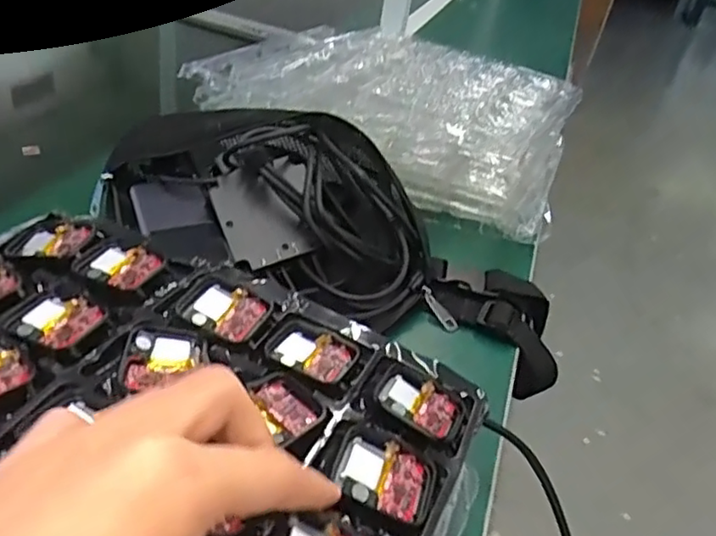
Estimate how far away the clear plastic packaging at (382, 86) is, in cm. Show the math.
Opposite edges: (182, 66), (550, 193)
True size ≈ 45.6 cm
Size in the image = sqrt((550 - 182)^2 + (193 - 66)^2) = 389 px
Focal length ≈ 640 px
Distance from the camera = focal length * true size / size in the image = 640 * 45.6 / 389 = 75.0 cm
